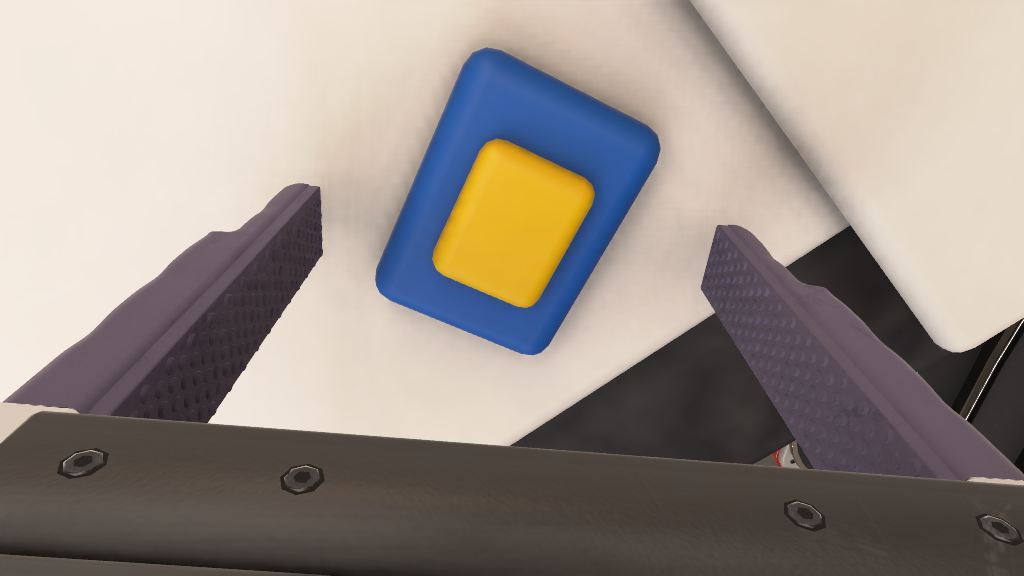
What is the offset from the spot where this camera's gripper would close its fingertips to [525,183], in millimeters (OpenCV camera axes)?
(2, -16, -15)

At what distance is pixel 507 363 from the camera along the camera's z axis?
0.827 ft

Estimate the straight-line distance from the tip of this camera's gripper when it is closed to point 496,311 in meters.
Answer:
0.029

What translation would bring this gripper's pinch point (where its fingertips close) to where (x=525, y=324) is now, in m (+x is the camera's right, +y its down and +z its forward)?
(0.003, 0.029, 0.016)

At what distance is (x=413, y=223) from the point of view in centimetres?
20.7

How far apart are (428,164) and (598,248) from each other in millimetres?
63

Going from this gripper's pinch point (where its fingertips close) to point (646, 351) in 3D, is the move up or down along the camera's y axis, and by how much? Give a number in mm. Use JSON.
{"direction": "down", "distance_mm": 42}

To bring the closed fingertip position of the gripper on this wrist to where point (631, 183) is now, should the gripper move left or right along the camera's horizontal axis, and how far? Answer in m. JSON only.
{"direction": "right", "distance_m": 0.037}

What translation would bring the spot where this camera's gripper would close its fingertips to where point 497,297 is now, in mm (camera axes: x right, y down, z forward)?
(-7, 19, 5)

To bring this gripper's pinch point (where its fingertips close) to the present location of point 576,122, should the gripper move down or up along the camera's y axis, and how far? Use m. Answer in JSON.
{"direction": "up", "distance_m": 0.035}

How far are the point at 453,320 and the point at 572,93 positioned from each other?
8.7cm

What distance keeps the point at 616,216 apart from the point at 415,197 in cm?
6.7

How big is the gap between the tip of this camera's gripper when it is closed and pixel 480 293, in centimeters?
2.4

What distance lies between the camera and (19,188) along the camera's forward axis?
0.217m

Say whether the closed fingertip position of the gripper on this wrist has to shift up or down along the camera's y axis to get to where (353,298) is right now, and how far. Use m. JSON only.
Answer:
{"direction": "down", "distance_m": 0.020}

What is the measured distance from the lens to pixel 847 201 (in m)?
0.207

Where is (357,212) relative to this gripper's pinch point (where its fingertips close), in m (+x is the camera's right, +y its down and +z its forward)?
(-0.057, -0.011, 0.015)

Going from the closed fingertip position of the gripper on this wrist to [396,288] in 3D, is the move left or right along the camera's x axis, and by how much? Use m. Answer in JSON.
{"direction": "left", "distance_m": 0.042}

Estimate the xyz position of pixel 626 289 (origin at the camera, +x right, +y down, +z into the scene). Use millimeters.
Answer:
(44, 1, 238)

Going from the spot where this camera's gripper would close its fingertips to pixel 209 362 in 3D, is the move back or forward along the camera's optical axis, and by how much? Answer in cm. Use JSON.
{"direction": "back", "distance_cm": 8.1}
